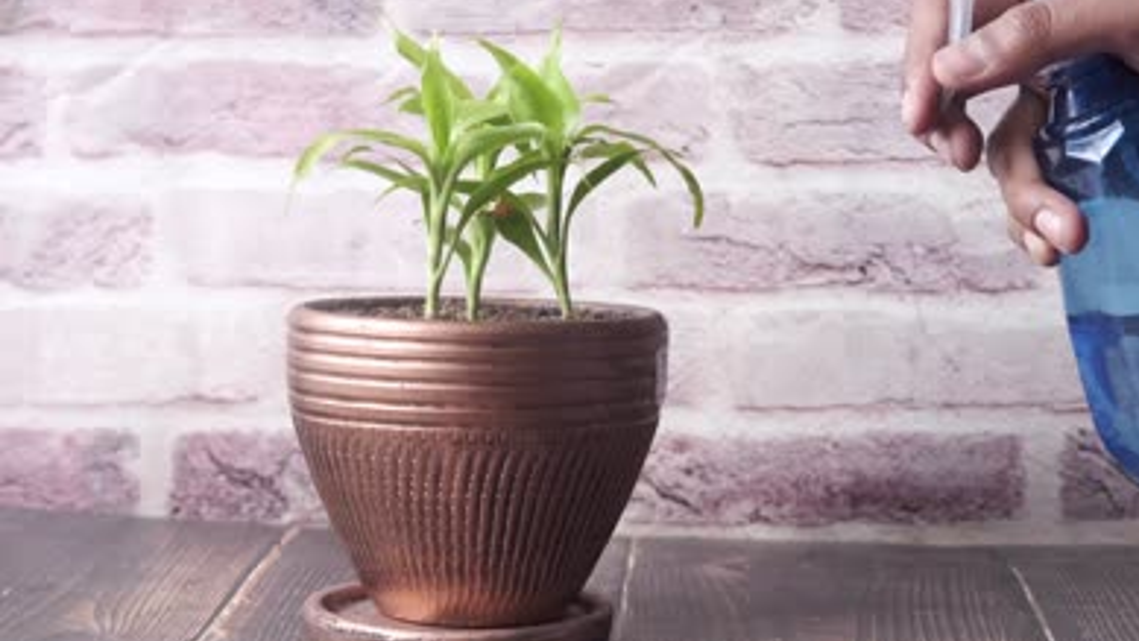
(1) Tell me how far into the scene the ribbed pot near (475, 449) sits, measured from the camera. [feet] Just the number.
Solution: 3.3
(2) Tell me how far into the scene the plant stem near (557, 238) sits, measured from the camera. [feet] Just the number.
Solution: 3.4
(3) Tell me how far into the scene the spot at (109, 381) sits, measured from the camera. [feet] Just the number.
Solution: 4.2
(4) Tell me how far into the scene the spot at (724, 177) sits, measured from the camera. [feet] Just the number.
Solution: 4.1
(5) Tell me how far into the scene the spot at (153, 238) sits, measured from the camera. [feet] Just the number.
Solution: 4.2
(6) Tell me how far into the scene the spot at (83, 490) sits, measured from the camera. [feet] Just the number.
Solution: 4.2
